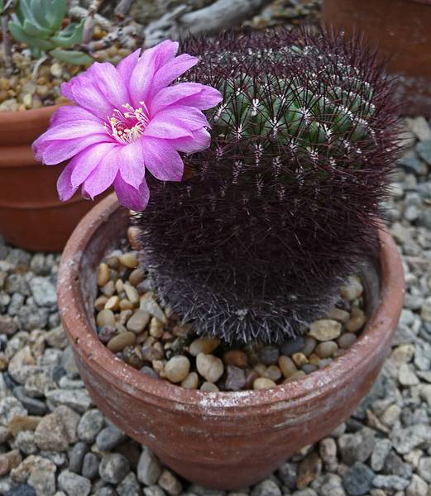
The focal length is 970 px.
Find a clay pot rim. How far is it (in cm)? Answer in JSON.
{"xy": [218, 399], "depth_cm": 38.8}
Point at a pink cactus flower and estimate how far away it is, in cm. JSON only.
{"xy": [127, 125], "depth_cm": 35.1}
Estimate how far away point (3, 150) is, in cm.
53.3
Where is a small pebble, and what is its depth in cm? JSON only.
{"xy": [209, 367], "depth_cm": 43.4}
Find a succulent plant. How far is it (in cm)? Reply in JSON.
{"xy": [274, 185], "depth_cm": 35.5}
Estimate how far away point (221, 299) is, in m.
0.413
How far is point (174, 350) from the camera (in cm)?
44.6
